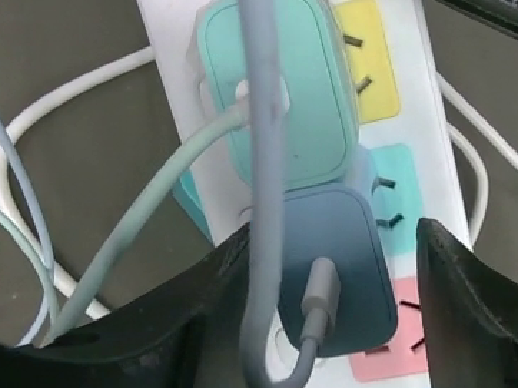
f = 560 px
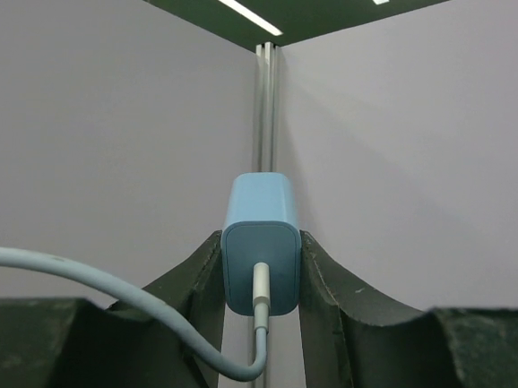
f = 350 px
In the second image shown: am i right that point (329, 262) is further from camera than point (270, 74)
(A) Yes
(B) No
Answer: B
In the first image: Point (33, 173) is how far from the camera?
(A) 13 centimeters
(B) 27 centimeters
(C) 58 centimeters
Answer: B
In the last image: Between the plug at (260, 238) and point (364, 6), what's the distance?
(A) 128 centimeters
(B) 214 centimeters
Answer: B
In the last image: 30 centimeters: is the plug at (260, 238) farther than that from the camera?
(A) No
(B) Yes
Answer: A
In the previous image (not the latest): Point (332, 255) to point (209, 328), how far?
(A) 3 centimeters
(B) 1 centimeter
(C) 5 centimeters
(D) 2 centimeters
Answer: C
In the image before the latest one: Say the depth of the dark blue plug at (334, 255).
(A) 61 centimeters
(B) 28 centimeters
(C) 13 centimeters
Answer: C
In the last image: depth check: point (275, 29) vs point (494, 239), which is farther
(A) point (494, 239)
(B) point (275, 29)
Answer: B
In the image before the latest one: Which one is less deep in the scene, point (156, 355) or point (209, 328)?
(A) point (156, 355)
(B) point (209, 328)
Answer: A
